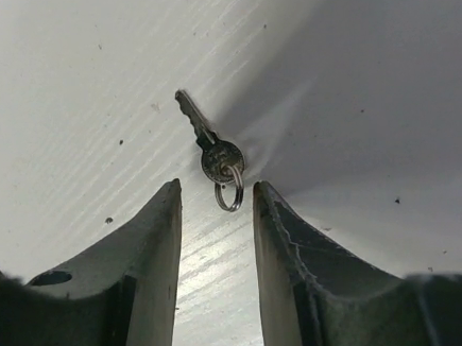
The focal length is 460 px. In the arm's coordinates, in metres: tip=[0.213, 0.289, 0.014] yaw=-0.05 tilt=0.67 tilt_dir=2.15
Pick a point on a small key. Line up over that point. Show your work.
Small key: pixel (222, 155)
Spot straight below the gripper: (226, 180)
Error right in the image ~ -0.001 m
Error up in the image ~ 0.010 m
Image right, in the arm's axes = (cos(yaw), sin(yaw)) = (cos(-0.05), sin(-0.05)) = (0.999, -0.050)
Image up, in the arm's axes = (-sin(yaw), cos(yaw)) = (0.050, 0.999)
Move = error right * image right + error up * image up = -0.001 * (0.999, -0.050) + 0.010 * (0.050, 0.999) = (0.000, 0.010) m
Target = tip + move = (0.213, 0.289) + (0.000, 0.010) = (0.213, 0.299) m
Length of the move = sqrt(0.000**2 + 0.010**2) = 0.010 m
Already lined up (within 0.02 m)? 0.010 < 0.02, so yes
